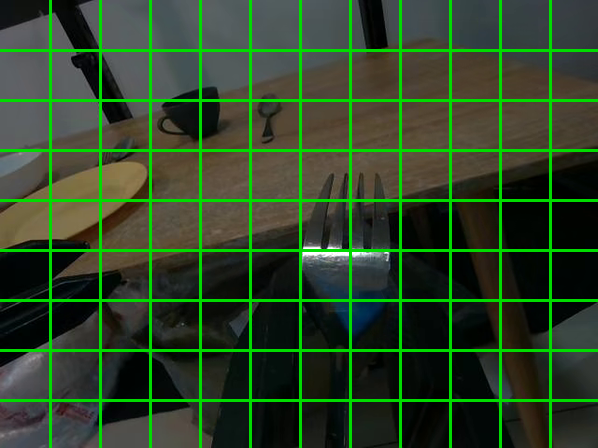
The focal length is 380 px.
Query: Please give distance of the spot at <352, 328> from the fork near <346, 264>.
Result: 1.6cm.
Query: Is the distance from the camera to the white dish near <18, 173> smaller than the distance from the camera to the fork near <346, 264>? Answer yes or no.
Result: No.
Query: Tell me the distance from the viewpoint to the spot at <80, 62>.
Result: 108.0cm.
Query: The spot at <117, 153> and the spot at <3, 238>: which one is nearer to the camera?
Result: The spot at <3, 238>.
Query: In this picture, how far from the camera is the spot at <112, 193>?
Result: 48.9cm.
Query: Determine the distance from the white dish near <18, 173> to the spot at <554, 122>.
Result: 69.0cm.
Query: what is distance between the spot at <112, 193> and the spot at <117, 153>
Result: 17.2cm.
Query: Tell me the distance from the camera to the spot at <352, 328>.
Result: 8.9cm.
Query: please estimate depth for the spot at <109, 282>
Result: 18.6cm.
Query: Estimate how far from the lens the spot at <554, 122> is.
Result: 34.9cm.
